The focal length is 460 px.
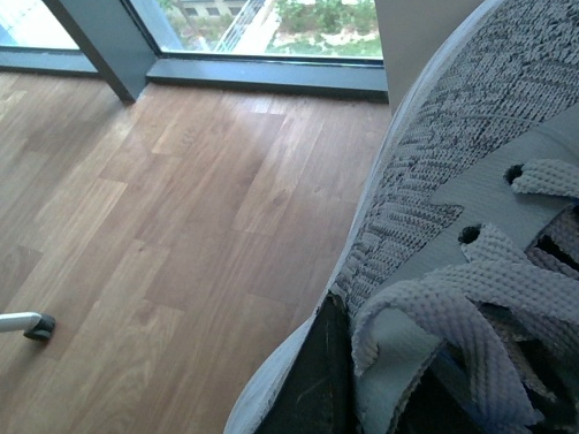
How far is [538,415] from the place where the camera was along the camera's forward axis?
7.5 cm

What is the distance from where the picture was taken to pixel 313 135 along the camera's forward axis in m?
1.03

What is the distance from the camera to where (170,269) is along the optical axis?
3.056 ft

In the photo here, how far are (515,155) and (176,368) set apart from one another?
807mm

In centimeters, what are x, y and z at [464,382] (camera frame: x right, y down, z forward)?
(2.8, 2.6, 7.2)

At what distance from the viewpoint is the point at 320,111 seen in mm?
1070

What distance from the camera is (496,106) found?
0.309 ft

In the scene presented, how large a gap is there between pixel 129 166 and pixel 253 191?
0.36m

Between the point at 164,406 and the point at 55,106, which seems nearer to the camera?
the point at 164,406

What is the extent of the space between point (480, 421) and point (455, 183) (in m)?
0.04

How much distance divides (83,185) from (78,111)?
1.020ft

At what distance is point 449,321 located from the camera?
66mm

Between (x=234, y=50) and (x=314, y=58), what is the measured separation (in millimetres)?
235

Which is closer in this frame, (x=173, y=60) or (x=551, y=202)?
(x=551, y=202)

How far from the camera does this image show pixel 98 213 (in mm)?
1084

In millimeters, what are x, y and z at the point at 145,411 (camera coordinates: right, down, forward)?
(-241, 326, 779)

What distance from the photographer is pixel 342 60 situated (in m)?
1.10

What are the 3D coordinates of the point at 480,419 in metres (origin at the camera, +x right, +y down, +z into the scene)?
(0.031, 0.033, 0.074)

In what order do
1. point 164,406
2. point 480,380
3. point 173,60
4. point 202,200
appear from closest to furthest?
point 480,380 → point 164,406 → point 202,200 → point 173,60

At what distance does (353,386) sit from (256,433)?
1.8cm

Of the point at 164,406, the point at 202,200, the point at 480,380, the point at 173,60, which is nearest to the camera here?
the point at 480,380

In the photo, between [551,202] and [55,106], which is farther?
[55,106]

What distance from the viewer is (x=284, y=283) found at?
2.753 ft
